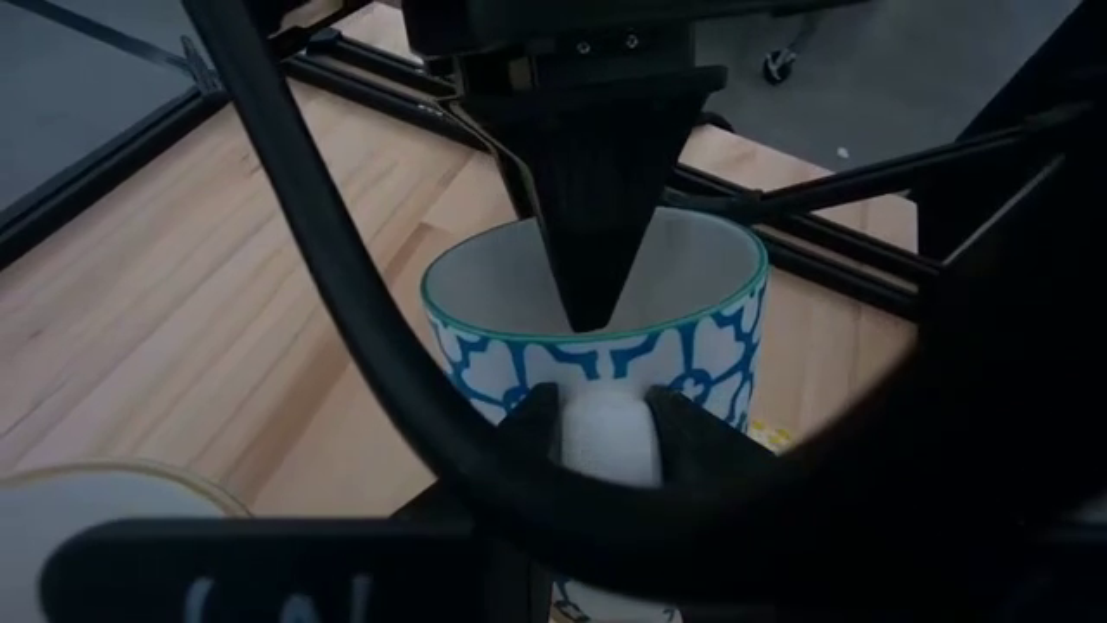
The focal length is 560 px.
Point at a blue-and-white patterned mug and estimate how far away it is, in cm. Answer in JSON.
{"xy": [678, 340], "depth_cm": 9.9}
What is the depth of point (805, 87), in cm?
233.2
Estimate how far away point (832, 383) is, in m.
0.47
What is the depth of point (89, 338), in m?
0.39
